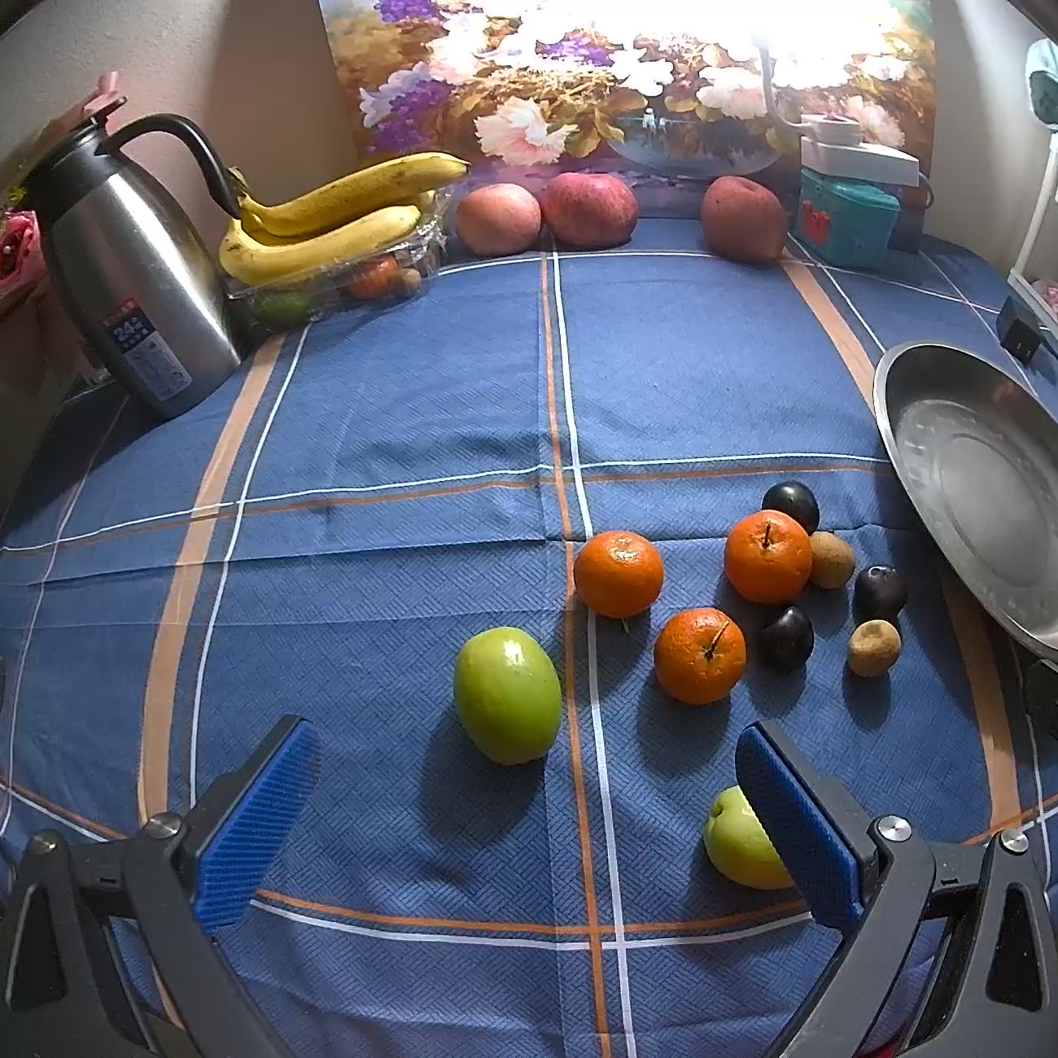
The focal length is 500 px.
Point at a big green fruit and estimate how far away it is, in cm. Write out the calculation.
Pixel: (506, 695)
Edges: (485, 631), (531, 761)
Size in the image = sqrt((531 - 485)^2 + (761 - 631)^2) = 138 px
True size ≈ 5.0 cm
Distance from the camera = focal length * true size / size in the image = 500 * 5.0 / 138 = 18.1 cm
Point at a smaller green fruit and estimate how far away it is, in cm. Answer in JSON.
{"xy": [740, 842], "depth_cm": 13.9}
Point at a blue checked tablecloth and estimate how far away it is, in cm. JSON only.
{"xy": [394, 455], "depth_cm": 26.6}
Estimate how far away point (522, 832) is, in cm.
17.5
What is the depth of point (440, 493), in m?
0.252
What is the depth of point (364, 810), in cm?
18.5
